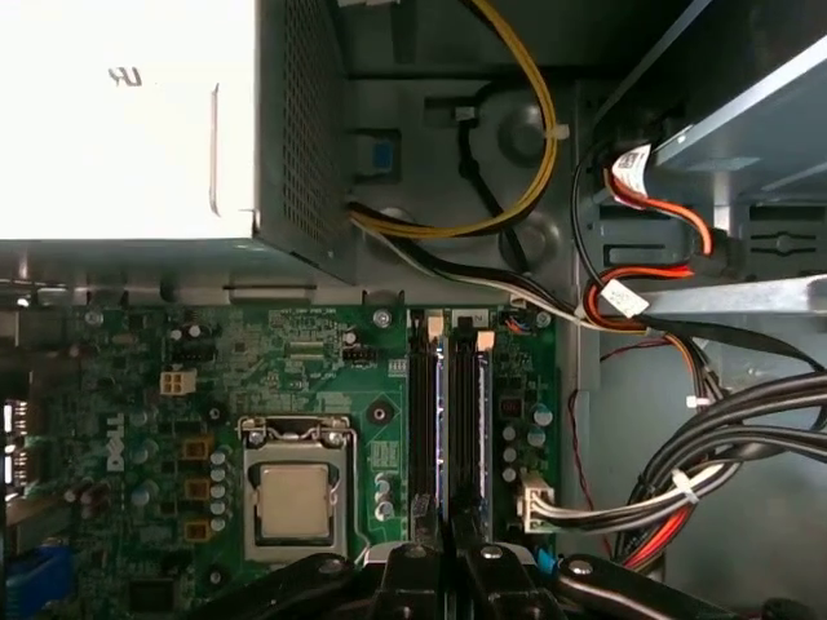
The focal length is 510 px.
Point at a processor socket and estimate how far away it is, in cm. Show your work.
Position in the image: (293, 501)
Endpoints: (244, 491), (349, 487)
Size in pixels = √((349 - 244)² + (491 - 487)²) = 105 px
Physical size ≈ 4.7 cm
Depth = focal length · physical size / size in pixels = 510 · 4.7 / 105 = 22.8 cm
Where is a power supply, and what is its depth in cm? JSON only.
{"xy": [131, 116], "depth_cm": 9.1}
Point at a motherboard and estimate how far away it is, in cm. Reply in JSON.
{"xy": [144, 389], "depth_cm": 23.3}
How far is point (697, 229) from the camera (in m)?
0.16
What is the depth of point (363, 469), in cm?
23.2
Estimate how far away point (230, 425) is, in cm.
23.2
